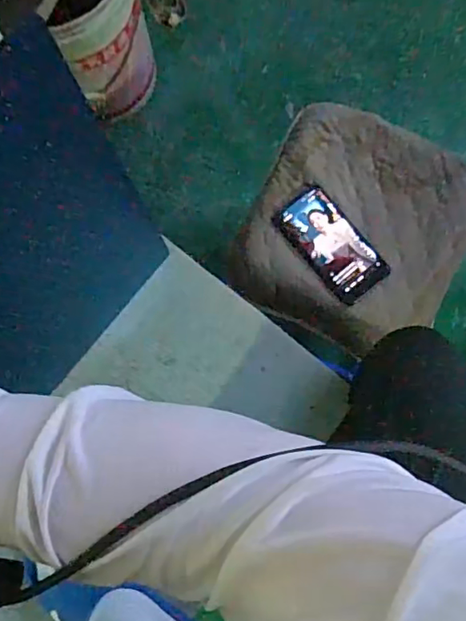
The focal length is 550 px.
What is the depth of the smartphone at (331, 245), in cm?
76.9
